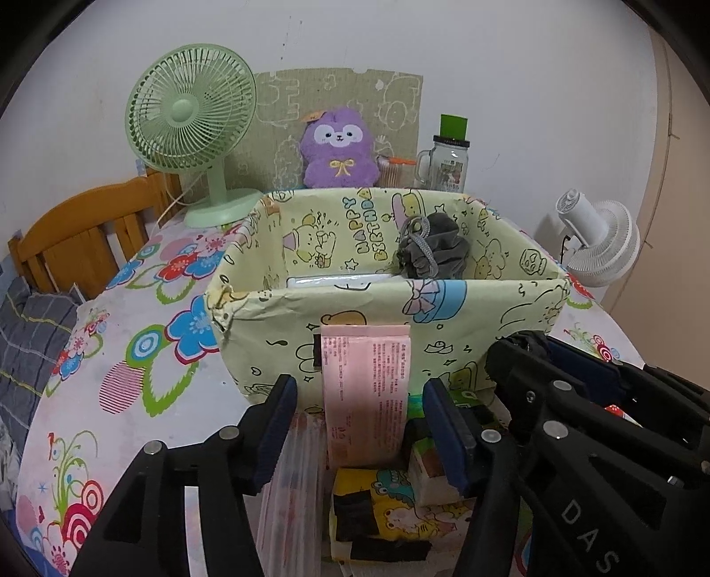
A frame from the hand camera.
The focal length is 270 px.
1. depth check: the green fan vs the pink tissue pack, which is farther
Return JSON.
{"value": "green fan"}
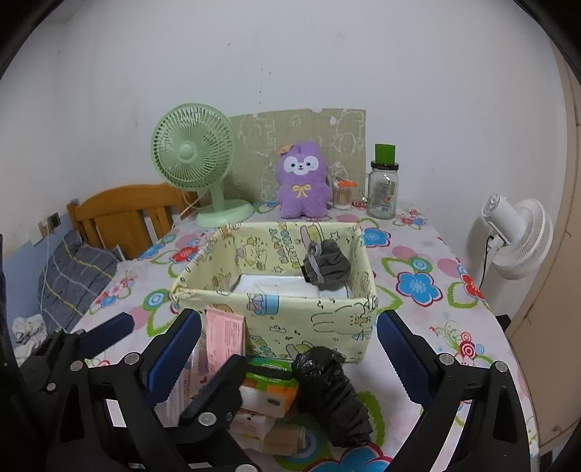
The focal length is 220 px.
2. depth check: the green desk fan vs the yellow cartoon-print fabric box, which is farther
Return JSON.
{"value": "green desk fan"}
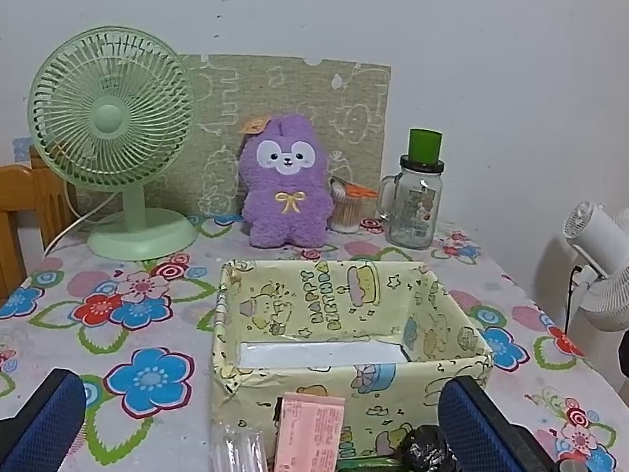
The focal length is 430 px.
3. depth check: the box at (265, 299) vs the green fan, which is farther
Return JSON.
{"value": "green fan"}
